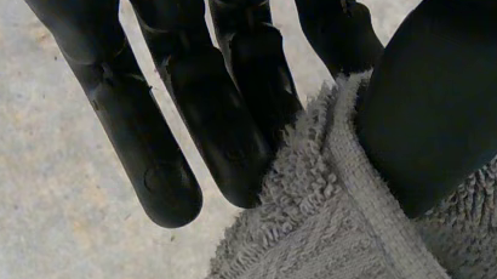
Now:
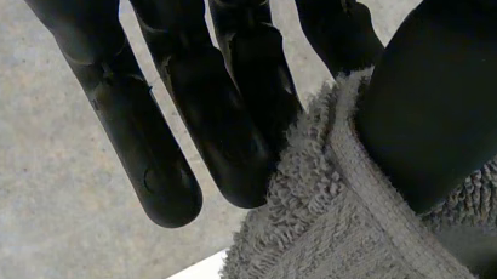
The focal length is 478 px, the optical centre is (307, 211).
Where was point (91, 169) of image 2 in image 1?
[84, 206]
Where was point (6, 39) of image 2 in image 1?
[2, 73]
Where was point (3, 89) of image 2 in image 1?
out of view
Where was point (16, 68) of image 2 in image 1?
[11, 103]
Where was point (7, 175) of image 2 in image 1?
out of view
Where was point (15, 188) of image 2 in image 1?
[4, 226]
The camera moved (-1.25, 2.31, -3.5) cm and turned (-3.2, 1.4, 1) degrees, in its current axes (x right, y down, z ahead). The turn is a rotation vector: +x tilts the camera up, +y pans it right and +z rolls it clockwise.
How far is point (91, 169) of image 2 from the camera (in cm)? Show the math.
In image 1: (84, 206)
Lens distortion: small
With the camera's turn undone = (84, 206) rotated by (3.2, -1.4, -1) degrees = (69, 183)
Parallax in x = 69 - 91 = -22 px
Pixels from centre = 69 - 307 = -238 px
Depth = (focal length * move right - pixels from centre * move ahead) / parallax = (478 * (-1.25) - (-238) * (-3.5)) / (-22) = (-597.5 - 833) / (-22) = -1430.5 / (-22) = 65.0 cm
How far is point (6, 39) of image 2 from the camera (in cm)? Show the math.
In image 1: (2, 73)
Lens distortion: small
With the camera's turn undone = (2, 73) rotated by (3.2, -1.4, -1) degrees = (-23, 47)
Parallax in x = -23 - 6 = -29 px
Pixels from centre = -23 - 307 = -330 px
Depth = (focal length * move right - pixels from centre * move ahead) / parallax = (478 * (-1.25) - (-330) * (-3.5)) / (-29) = (-597.5 - 1155) / (-29) = -1752.5 / (-29) = 60.4 cm
